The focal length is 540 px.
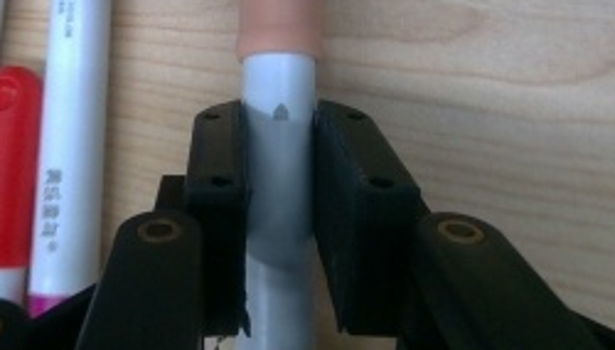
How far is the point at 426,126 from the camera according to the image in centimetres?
12.8

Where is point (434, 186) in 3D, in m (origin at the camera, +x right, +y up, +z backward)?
(0.028, -0.002, -0.127)

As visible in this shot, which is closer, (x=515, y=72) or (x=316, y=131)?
(x=316, y=131)

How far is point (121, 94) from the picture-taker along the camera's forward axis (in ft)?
0.425

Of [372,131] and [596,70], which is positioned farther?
[596,70]

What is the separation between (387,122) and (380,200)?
55 mm

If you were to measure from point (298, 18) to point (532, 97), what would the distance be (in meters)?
0.062

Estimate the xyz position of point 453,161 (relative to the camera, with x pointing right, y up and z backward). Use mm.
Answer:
(32, 3, -127)

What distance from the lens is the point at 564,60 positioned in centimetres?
12.8

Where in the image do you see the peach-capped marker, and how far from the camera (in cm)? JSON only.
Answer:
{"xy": [276, 16], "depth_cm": 9.4}

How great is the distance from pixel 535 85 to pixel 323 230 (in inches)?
2.61

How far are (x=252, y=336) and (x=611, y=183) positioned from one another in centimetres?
8.5

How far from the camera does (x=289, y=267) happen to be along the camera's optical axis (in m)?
0.093

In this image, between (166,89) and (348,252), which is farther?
(166,89)

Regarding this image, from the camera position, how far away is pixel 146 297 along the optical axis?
60mm

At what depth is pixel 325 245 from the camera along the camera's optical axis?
0.092 metres

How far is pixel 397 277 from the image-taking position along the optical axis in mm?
81

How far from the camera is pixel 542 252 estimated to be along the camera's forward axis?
0.412 feet
